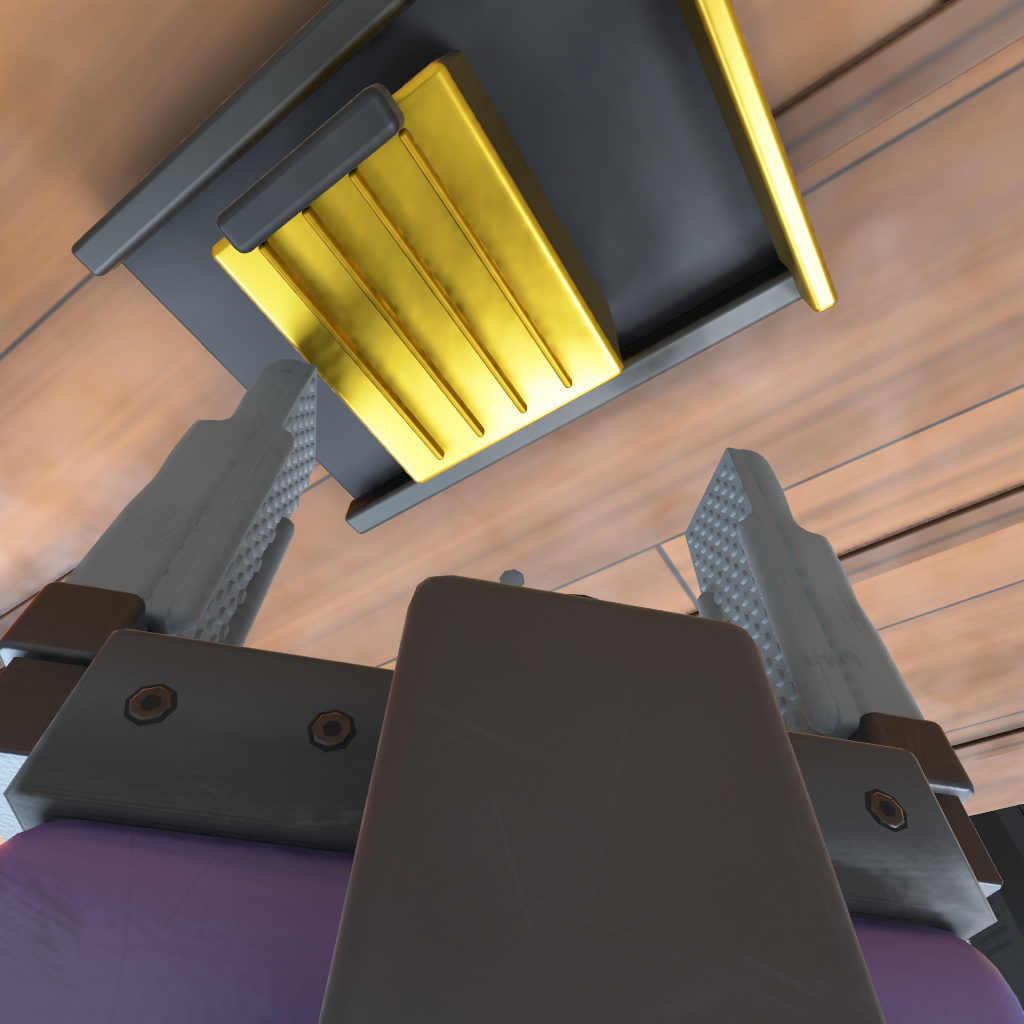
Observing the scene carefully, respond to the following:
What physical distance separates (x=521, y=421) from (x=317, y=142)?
70 mm

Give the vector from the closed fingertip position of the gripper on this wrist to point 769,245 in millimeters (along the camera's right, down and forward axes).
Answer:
(65, -54, 9)

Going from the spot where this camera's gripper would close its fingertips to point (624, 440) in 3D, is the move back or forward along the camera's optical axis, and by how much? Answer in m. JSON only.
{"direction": "forward", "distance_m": 0.061}

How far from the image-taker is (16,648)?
7.6 centimetres

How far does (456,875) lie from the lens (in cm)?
3.7

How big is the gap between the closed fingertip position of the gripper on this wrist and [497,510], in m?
0.082

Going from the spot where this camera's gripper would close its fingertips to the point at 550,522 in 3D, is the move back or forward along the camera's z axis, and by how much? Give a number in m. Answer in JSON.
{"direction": "forward", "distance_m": 0.084}

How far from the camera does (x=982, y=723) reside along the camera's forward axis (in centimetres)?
30.8

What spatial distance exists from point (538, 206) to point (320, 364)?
0.059m

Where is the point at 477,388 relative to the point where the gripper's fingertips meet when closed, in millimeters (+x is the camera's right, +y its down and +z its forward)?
(-9, -15, -8)

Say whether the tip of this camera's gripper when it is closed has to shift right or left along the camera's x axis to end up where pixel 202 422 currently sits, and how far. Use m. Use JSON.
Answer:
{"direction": "left", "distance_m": 0.057}

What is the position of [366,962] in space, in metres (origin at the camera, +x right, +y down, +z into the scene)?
(-0.007, 0.023, 0.033)

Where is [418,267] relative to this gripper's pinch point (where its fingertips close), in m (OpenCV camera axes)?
(-0.020, -0.035, -0.027)

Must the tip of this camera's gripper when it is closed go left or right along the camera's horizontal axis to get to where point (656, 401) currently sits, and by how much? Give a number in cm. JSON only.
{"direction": "right", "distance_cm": 4.5}

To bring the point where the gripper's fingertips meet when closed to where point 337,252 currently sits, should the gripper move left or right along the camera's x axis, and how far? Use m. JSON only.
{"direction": "left", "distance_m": 0.036}

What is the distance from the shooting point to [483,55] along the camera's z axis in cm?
14.4

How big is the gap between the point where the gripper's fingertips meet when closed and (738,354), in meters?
0.086

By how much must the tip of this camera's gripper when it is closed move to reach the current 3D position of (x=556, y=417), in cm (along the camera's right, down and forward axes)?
(1.2, -1.3, 2.9)

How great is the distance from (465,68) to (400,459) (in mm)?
85

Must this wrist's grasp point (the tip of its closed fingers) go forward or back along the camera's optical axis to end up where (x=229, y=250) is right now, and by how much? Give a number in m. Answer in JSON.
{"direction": "back", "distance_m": 0.025}
